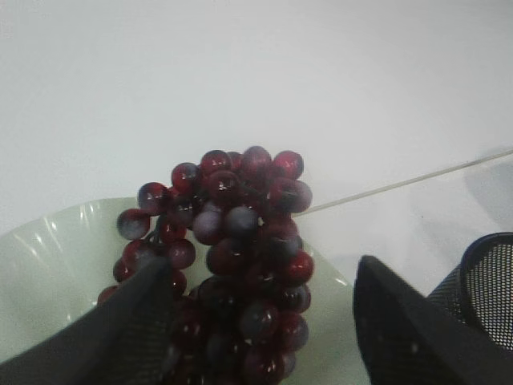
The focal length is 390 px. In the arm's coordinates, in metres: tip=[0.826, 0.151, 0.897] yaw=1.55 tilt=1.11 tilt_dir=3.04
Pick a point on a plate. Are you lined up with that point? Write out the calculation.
Plate: pixel (48, 265)
Spot straight below the gripper: (237, 360)
Gap right in the image ≈ -0.101 m
Gap up in the image ≈ 0.052 m
Image right, in the arm's axes = (cos(yaw), sin(yaw)) = (cos(1.55), sin(1.55)) = (0.021, 1.000)
Image up, in the arm's axes = (-sin(yaw), cos(yaw)) = (-1.000, 0.021)
Move = gap right × image right + gap up × image up = -0.101 × (0.021, 1.000) + 0.052 × (-1.000, 0.021) = (-0.054, -0.100) m
New position = tip + move = (0.826, 0.151) + (-0.054, -0.100) = (0.772, 0.051) m
Length of the move = √((-0.054)² + (-0.100)²) = 0.114 m
Lined up (within 0.02 m)? 0.114 ≥ 0.02, so no
